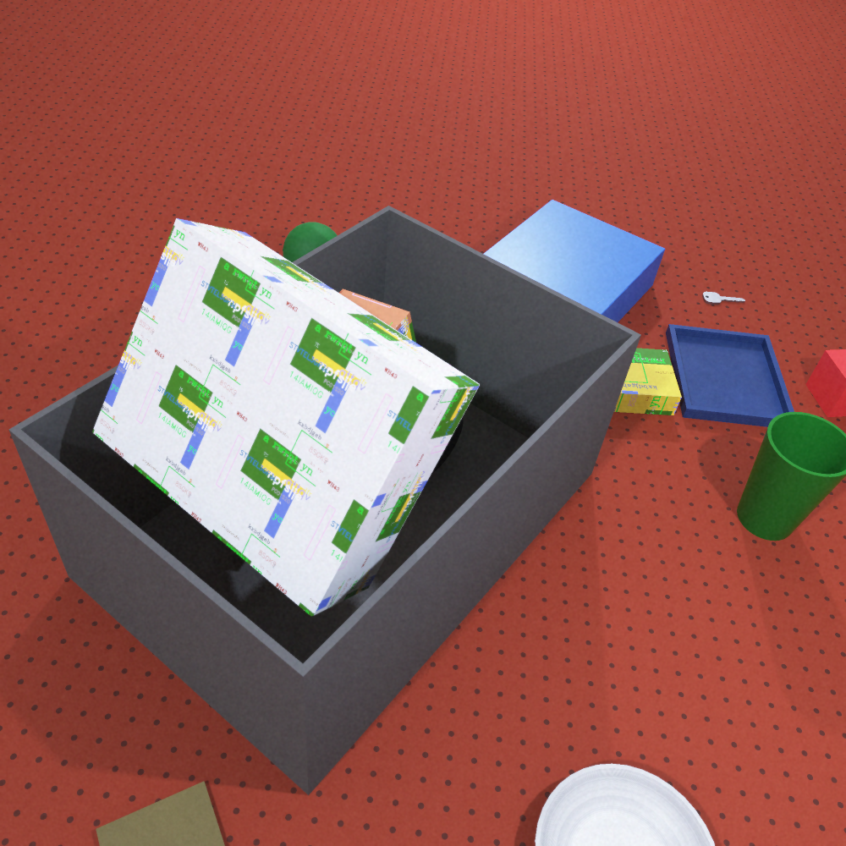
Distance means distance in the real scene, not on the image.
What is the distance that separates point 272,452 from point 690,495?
443 mm

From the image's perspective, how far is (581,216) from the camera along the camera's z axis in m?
0.98

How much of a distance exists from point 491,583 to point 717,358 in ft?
1.33

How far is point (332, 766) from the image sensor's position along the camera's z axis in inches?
22.22

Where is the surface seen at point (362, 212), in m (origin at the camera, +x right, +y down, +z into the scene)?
(-0.077, -0.267, 1.047)

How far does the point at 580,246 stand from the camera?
939 mm

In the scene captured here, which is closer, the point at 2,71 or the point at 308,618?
the point at 308,618

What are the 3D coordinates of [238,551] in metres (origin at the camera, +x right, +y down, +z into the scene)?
(-0.111, 0.077, 0.497)

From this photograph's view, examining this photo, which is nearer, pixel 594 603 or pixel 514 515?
pixel 514 515

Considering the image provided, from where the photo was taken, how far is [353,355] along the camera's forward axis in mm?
451

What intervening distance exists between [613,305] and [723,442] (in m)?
0.18

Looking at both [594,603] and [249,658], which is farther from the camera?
[594,603]

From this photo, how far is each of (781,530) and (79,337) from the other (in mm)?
700

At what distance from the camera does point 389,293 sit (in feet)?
2.65

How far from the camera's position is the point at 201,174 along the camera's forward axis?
42.43 inches

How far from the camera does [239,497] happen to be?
1.619ft

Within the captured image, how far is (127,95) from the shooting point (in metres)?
1.21
